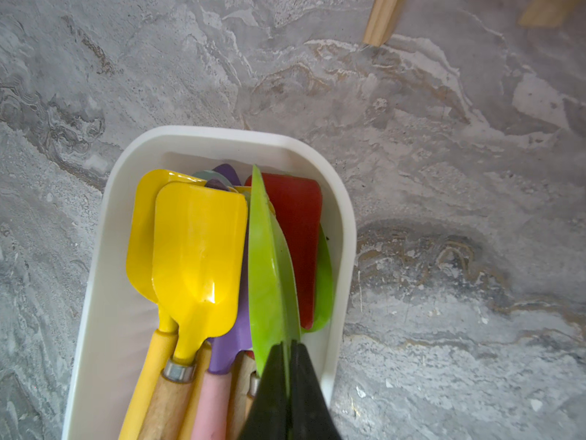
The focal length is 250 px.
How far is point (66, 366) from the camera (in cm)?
26.0
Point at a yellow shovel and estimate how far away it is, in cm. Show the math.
Pixel: (200, 216)
Edge pixels: (187, 402), (203, 187)
Apparent span = √((203 − 187)² + (402 − 187)²) = 216 px
True span ≈ 11.6 cm
Depth = focal length × true span ÷ apparent span = 250 × 11.6 ÷ 216 = 13.4 cm
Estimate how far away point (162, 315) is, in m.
0.149
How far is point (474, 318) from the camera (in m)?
0.150
